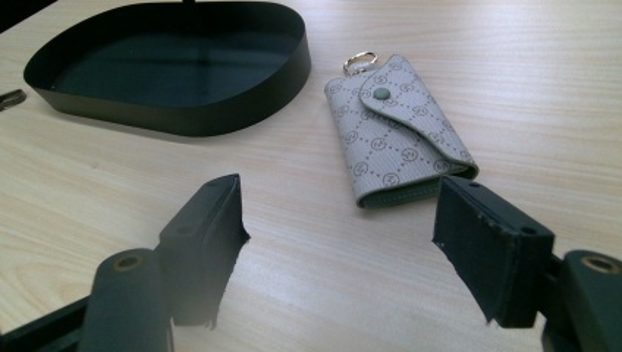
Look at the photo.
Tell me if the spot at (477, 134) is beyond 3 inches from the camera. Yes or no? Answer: Yes
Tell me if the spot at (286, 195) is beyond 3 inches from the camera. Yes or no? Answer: Yes
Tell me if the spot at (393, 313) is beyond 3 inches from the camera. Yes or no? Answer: Yes
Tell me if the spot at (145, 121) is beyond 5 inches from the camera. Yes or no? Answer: Yes
